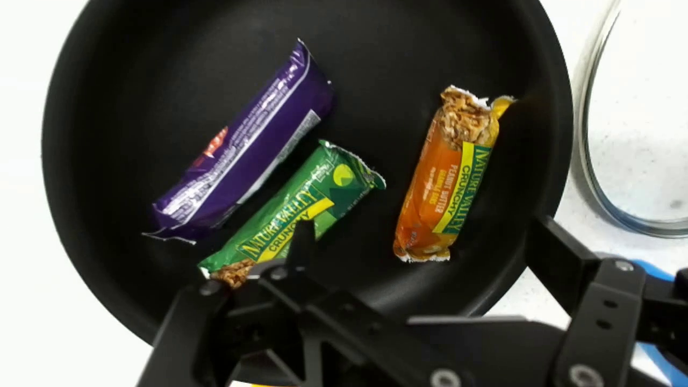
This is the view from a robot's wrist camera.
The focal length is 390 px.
Prompt: Is the spot at pixel x=516, y=144 in front of the spot at pixel x=599, y=336, as seen from the camera?
Response: Nope

Prompt: Give me the range from the camera to the spot at pixel x=114, y=54. Report lengths in meters. Roughly is fine.
Response: 0.18 metres

Prompt: From where the camera stands, is the spot at pixel x=513, y=135 or the spot at pixel x=117, y=242 closer?
Response: The spot at pixel x=117, y=242

Prompt: At what distance from the camera does the spot at pixel x=473, y=302 appear in meters? Roughly is fine.
Response: 0.27 metres

Prompt: I want to know how far the spot at pixel x=251, y=242 is from the camera. Report lengths in meters. Roughly is fine.
Response: 0.25 metres

Prompt: Checking: how far is the spot at pixel x=117, y=242 from the spot at pixel x=516, y=144 in meters? Roughly is fine.
Response: 0.25 metres

